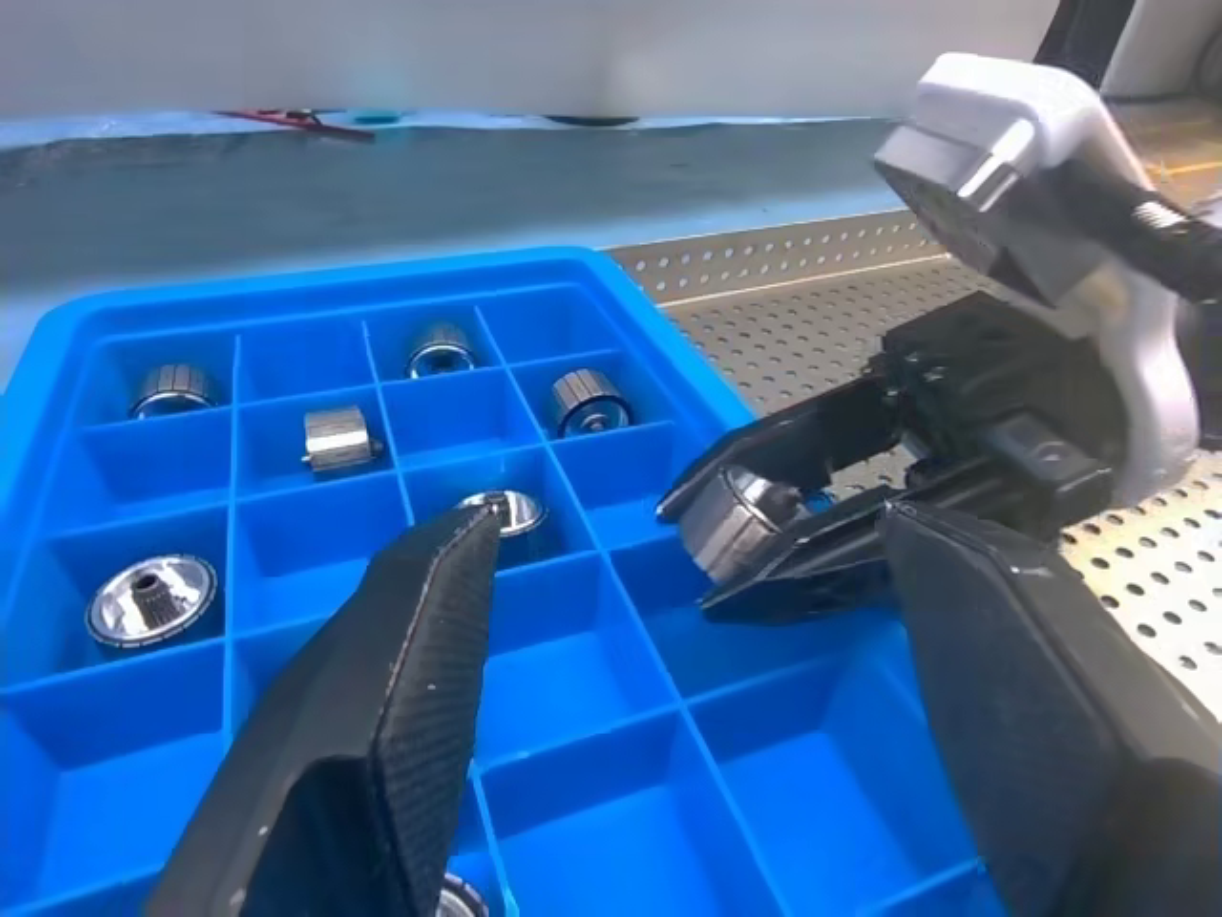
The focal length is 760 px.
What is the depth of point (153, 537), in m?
0.226
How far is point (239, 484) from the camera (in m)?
0.241
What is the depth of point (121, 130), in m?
0.636
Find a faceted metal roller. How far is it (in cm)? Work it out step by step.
Position in the image: (587, 405)
Endpoints: (551, 407), (621, 395)
Size in the image = sqrt((621 - 551)^2 + (407 - 395)^2) = 71 px
True size: about 2.8 cm
Depth = focal length * true size / size in the image = 760 * 2.8 / 71 = 30.0 cm
